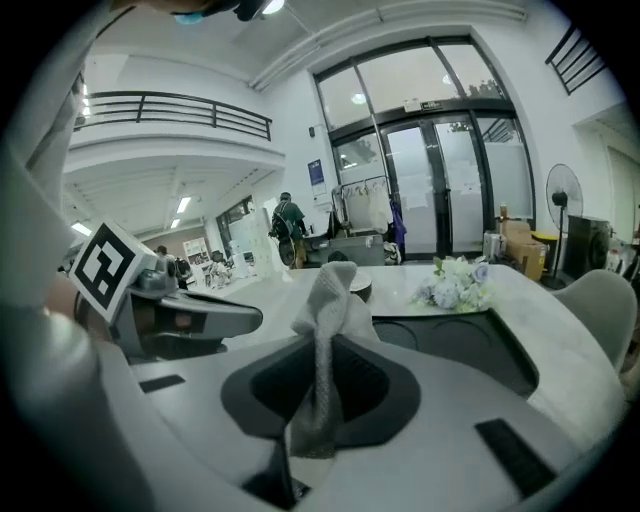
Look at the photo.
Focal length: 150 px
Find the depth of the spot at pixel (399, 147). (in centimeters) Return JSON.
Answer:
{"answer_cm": 203.7}
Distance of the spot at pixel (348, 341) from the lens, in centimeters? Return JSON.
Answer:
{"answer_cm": 8.6}
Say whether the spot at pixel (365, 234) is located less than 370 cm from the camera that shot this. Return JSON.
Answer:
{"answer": true}
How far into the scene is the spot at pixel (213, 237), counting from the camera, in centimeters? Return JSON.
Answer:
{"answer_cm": 445.9}
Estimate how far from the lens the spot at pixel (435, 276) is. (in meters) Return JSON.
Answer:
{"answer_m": 0.314}
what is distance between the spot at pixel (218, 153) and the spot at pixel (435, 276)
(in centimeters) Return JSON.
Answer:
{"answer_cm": 290.6}
